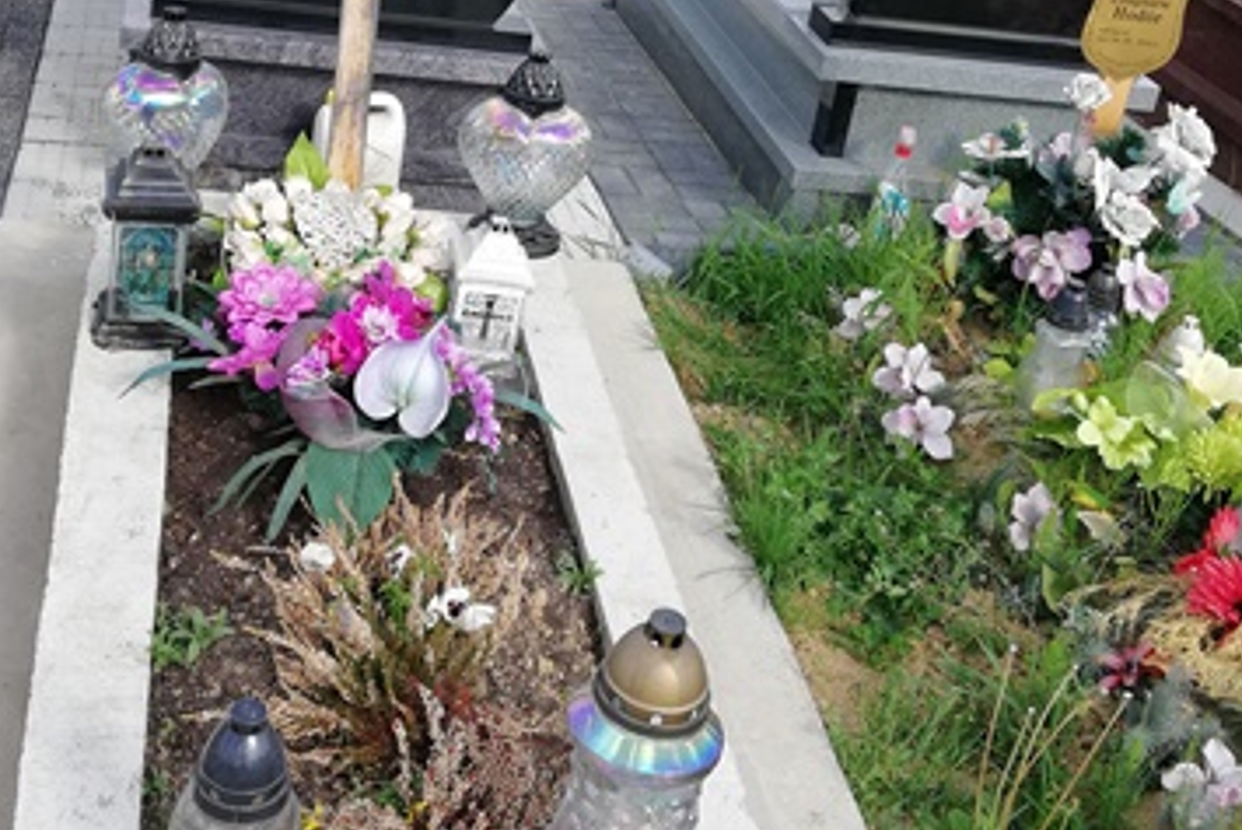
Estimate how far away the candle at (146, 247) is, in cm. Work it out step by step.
Endpoints: (155, 147), (142, 345)
Physical span ≈ 28.7 cm
Span in pixels = √((155 - 142)² + (345 - 147)²) = 198 px
Focal length ≈ 1890 px
Distance = focal length · physical span / span in pixels = 1890 · 28.7 / 198 = 274.0 cm
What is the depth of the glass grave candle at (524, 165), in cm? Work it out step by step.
Endpoints: (532, 48), (532, 259)
Physical span ≈ 35.7 cm
Span in pixels = 259 - 48 = 211 px
Distance = focal length · physical span / span in pixels = 1890 · 35.7 / 211 = 319.8 cm
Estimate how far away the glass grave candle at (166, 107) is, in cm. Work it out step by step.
Endpoints: (183, 8), (183, 176)
Physical span ≈ 26.9 cm
Span in pixels = 176 - 8 = 168 px
Distance = focal length · physical span / span in pixels = 1890 · 26.9 / 168 = 302.6 cm
